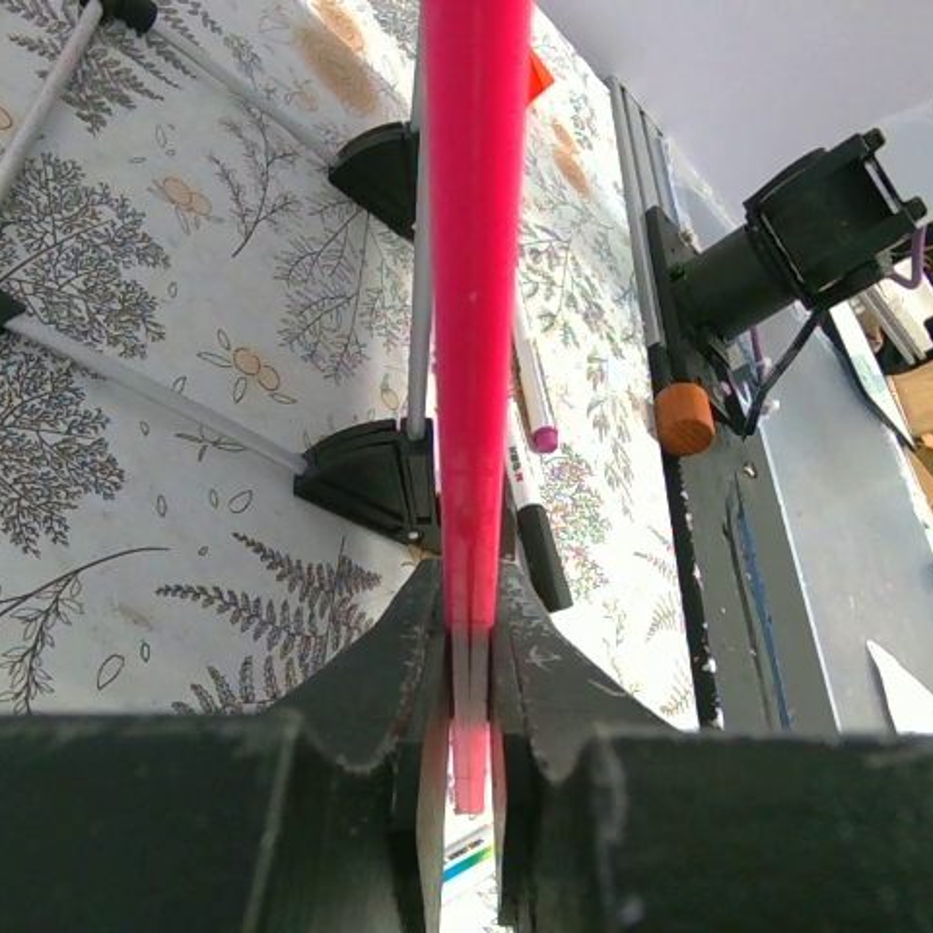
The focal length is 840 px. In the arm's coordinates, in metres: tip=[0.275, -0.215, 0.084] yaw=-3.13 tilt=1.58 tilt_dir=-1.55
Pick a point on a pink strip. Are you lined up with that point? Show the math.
Pink strip: pixel (473, 59)
Spot straight below the gripper: (238, 714)
Offset right in the picture ≈ -0.071 m, after correcting for the viewing angle (in raw pixels, the point is right of the landing spot)
Offset up in the picture ≈ -0.032 m, after correcting for the viewing angle (in raw pixels, the point is above the landing spot)
Picture right, in the arm's axes = (cos(yaw), sin(yaw)) = (cos(-3.13), sin(-3.13)) = (-1.000, -0.012)
Picture up, in the arm's axes = (-sin(yaw), cos(yaw)) = (0.012, -1.000)
Move = offset right × picture right + offset up × picture up = -0.071 × (-1.000, -0.012) + (-0.032) × (0.012, -1.000) = (0.071, 0.033) m
New position = tip + move = (0.275, -0.215) + (0.071, 0.033) = (0.346, -0.182) m
Length of the move = √(0.071² + 0.033²) = 0.078 m
Lined up (within 0.02 m)? 0.078 ≥ 0.02, so no
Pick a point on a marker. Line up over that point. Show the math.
Marker: pixel (535, 535)
Spot straight below the gripper: (238, 714)
Offset right in the picture ≈ 0.100 m
Offset up in the picture ≈ 0.101 m
Picture right, in the arm's axes = (cos(yaw), sin(yaw)) = (cos(-3.13), sin(-3.13)) = (-1.000, -0.012)
Picture up, in the arm's axes = (-sin(yaw), cos(yaw)) = (0.012, -1.000)
Move = offset right × picture right + offset up × picture up = 0.100 × (-1.000, -0.012) + 0.101 × (0.012, -1.000) = (-0.099, -0.102) m
New position = tip + move = (0.275, -0.215) + (-0.099, -0.102) = (0.176, -0.317) m
Length of the move = √((-0.099)² + (-0.102)²) = 0.142 m
Lined up to begin with (within 0.02 m)? 0.142 ≥ 0.02, so no
